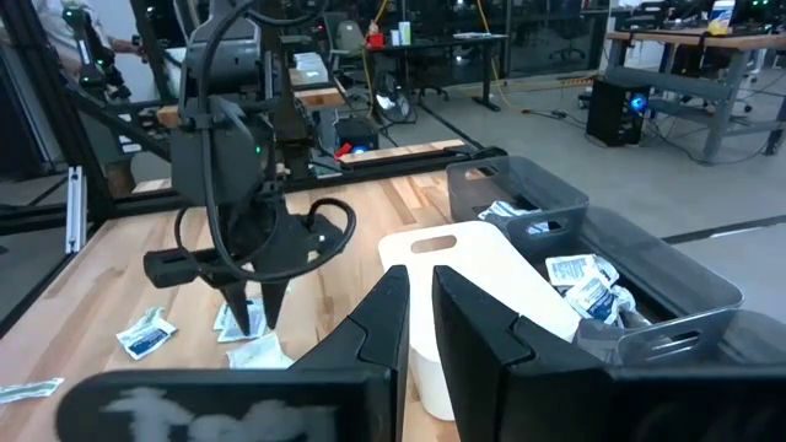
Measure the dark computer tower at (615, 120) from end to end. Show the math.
True span ≈ 45.7 cm
Endpoints: (612, 147), (621, 85)
Apparent span = √((621 − 612)² + (147 − 85)²) = 63 px
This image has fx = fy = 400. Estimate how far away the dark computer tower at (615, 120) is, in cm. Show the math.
Depth = focal length × true span / apparent span = 400 × 45.7 / 63 = 290.2 cm
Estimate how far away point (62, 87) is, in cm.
63.7
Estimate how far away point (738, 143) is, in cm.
298.7
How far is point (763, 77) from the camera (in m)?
2.578
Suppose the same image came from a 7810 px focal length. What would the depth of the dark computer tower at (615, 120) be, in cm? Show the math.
Depth = focal length × true span / apparent span = 7810 × 45.7 / 63 = 5665.3 cm
